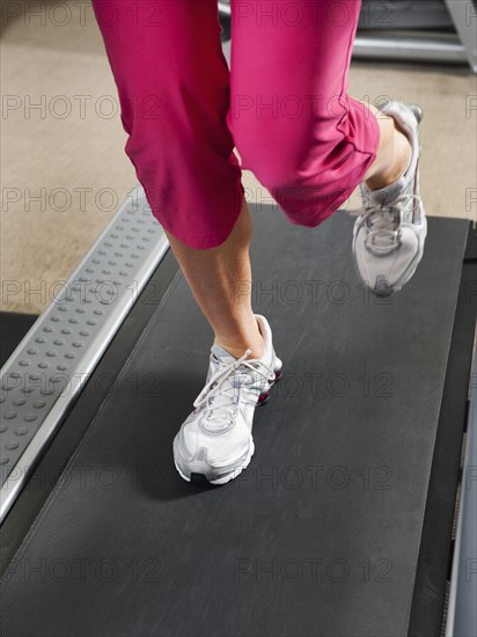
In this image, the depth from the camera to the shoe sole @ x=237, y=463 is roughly 1.7 m.
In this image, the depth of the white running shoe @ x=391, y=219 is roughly 1.7 m.
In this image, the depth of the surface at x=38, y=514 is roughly 1.6 m.
